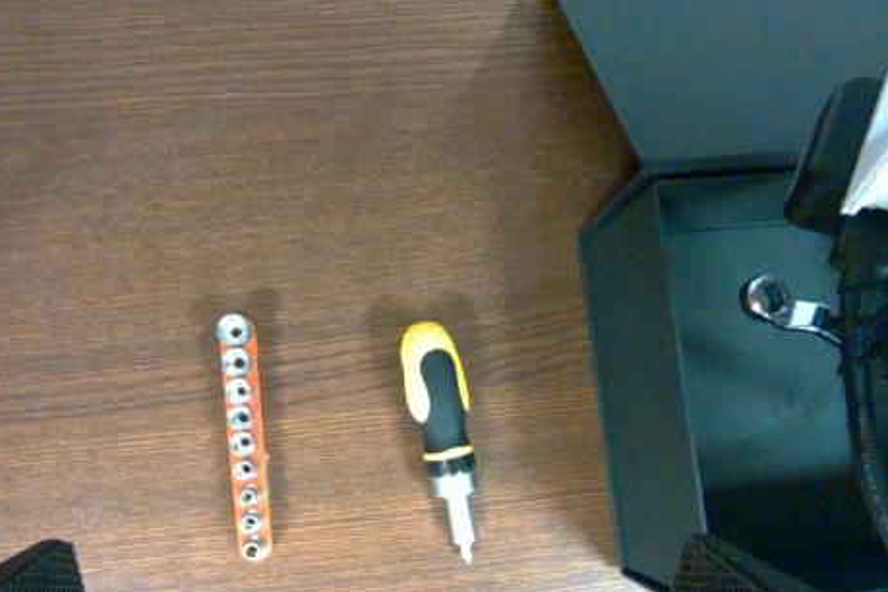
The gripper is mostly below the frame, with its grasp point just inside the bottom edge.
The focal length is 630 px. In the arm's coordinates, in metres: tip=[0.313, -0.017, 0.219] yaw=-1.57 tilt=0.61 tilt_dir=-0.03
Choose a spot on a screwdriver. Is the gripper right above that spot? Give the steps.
Screwdriver: pixel (434, 380)
Where the gripper would land: (369, 485)
Error right in the picture: about 0.030 m
Error up in the picture: about 0.051 m
Picture right, in the arm's axes = (cos(yaw), sin(yaw)) = (cos(-1.57), sin(-1.57)) = (0.001, -1.000)
Picture up, in the arm's axes = (-sin(yaw), cos(yaw)) = (1.000, 0.001)
Move = error right * picture right + error up * picture up = 0.030 * (0.001, -1.000) + 0.051 * (1.000, 0.001) = (0.051, -0.030) m
New position = tip + move = (0.313, -0.017) + (0.051, -0.030) = (0.364, -0.047) m
Distance to move = sqrt(0.051^2 + (-0.030)^2) = 0.059 m
Lined up (within 0.02 m)? 0.059 >= 0.02, so no
